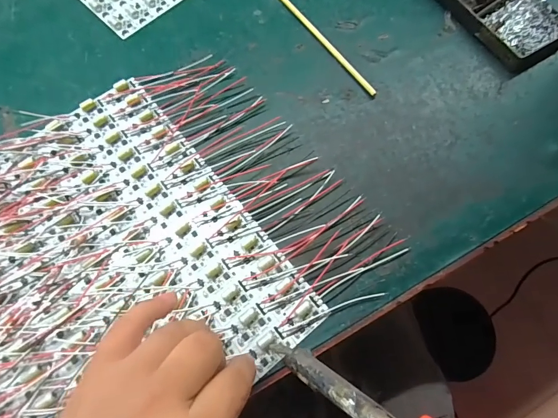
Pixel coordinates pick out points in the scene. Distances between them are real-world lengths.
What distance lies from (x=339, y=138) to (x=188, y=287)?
0.183 meters

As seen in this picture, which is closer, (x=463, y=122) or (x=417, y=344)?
(x=463, y=122)

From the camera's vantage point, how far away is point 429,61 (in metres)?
0.360

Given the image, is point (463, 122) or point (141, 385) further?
point (463, 122)

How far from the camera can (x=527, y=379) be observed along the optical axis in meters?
1.028

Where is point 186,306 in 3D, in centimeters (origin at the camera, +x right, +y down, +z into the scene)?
(-6.9, 7.3, 28.4)

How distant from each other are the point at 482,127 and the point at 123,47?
366mm

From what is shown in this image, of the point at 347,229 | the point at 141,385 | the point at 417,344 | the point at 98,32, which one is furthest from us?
the point at 417,344

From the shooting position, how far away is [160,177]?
326mm

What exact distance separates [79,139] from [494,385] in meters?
1.260

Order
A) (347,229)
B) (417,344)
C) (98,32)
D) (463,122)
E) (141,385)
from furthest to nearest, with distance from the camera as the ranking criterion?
1. (417,344)
2. (98,32)
3. (463,122)
4. (347,229)
5. (141,385)

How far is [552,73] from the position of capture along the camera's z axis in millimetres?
347

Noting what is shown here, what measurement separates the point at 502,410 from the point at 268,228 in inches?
46.10

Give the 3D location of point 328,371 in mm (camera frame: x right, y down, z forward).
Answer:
(29, 95, 216)

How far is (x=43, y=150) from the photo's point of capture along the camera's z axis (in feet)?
1.117

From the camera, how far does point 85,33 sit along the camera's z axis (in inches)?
15.50

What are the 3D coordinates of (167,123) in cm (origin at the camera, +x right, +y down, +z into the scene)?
(-10.3, -8.0, 34.6)

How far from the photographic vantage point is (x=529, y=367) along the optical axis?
3.357ft

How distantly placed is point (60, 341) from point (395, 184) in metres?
0.288

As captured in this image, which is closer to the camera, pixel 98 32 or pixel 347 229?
pixel 347 229

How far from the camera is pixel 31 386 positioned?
27.1 centimetres

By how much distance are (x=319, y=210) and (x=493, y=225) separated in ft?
0.476

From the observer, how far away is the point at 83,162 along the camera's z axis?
0.335 metres
